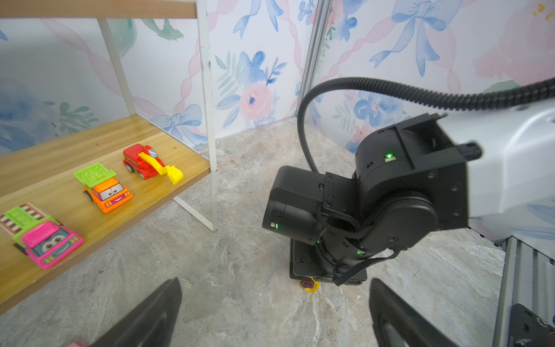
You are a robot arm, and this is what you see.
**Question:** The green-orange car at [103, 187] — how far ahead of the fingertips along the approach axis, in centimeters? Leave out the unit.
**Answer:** 11.5

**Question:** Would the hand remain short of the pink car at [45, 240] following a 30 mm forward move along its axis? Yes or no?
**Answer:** Yes

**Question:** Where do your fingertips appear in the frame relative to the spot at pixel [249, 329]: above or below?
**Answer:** Above

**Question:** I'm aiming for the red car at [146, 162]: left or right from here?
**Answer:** left

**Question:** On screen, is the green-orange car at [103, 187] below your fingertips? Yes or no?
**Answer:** No

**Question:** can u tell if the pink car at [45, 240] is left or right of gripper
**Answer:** left

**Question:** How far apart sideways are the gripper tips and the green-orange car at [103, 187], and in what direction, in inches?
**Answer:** left: 6.8

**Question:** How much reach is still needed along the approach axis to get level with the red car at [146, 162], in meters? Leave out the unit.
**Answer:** 0.166

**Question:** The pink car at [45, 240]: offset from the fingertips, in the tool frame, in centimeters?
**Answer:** left: 18.5, down: 2.6 and forward: 6.1

